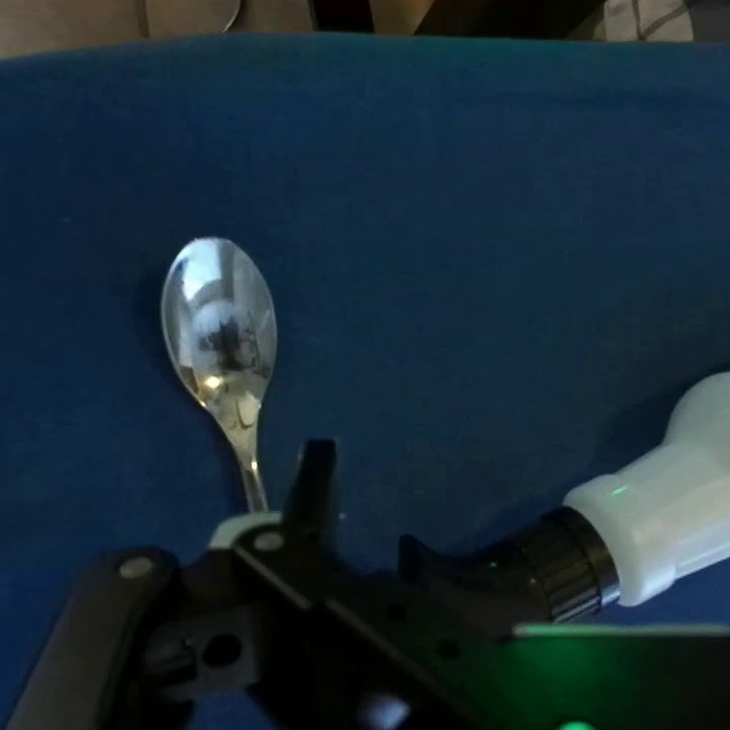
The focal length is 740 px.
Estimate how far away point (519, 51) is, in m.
0.28
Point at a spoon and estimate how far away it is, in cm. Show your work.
Location: (219, 312)
Edge pixels: (177, 374), (271, 374)
Size in the image = 271 - 177 = 94 px
True size ≈ 2.7 cm
Depth = focal length * true size / size in the image = 740 * 2.7 / 94 = 21.3 cm
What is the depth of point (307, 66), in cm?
25.3
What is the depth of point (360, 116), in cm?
25.5
